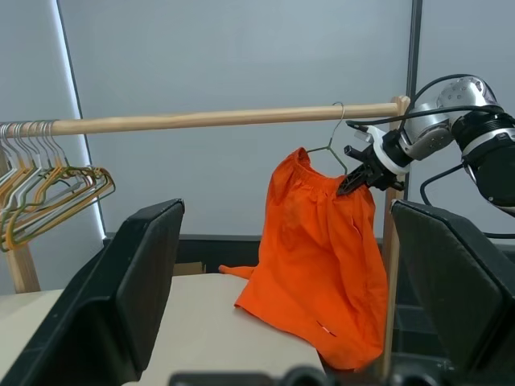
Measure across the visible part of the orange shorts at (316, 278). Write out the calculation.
True span ≈ 26.1 cm
Endpoints: (284, 332), (370, 192)
Span in pixels = √((370 − 284)² + (332 − 192)²) = 164 px
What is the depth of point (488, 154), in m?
0.344
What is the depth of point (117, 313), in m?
0.061
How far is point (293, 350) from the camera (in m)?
0.435
